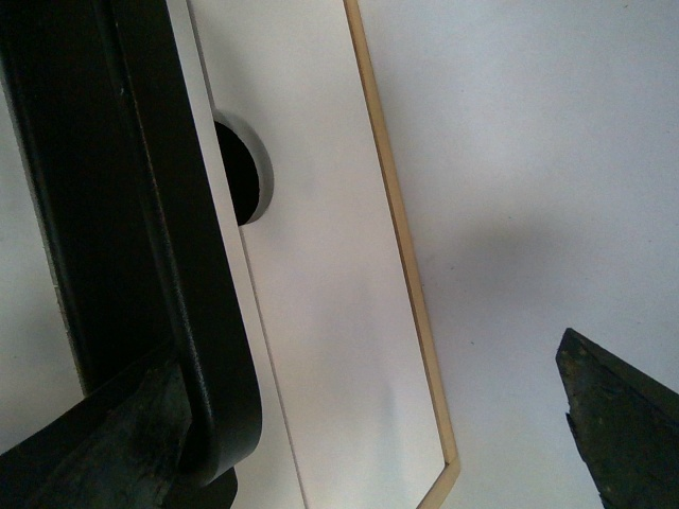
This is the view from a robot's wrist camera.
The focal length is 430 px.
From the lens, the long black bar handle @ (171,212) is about 3.1 inches away.
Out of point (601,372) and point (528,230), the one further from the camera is point (528,230).
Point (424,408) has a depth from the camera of 8.3 inches.
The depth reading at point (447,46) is 7.9 inches.
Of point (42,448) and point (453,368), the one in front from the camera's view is point (42,448).
